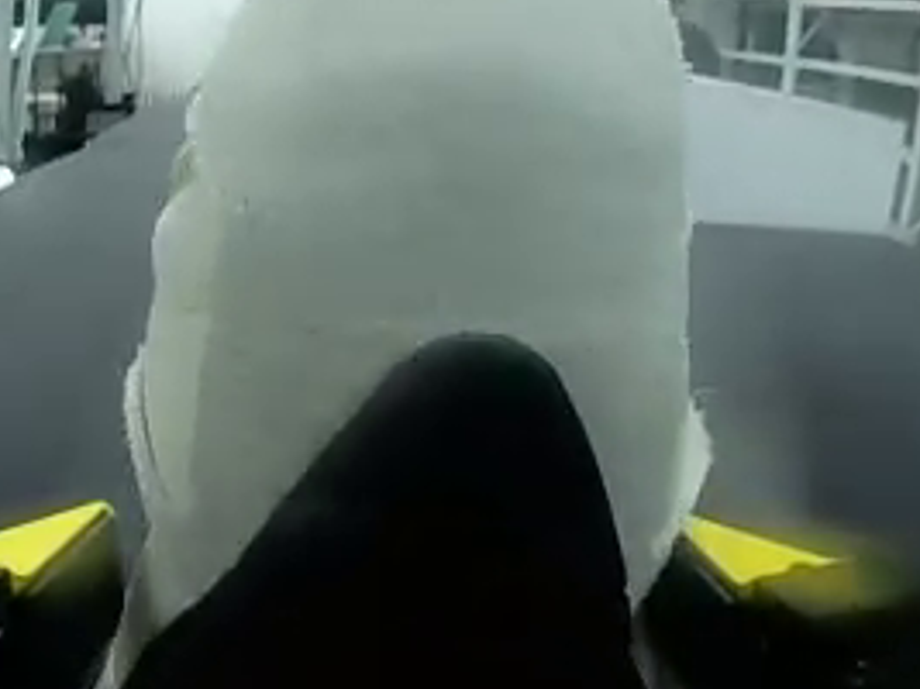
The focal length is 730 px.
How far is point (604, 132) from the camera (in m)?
0.07
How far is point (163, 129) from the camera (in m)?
0.72
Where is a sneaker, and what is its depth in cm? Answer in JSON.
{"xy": [418, 325], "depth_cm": 7.3}
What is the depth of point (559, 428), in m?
0.07
